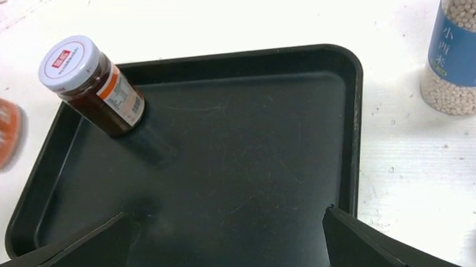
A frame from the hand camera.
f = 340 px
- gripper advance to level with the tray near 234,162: 5.3 inches
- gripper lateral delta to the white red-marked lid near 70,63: Left: 5.8 inches
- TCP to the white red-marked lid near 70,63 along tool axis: 7.7 inches
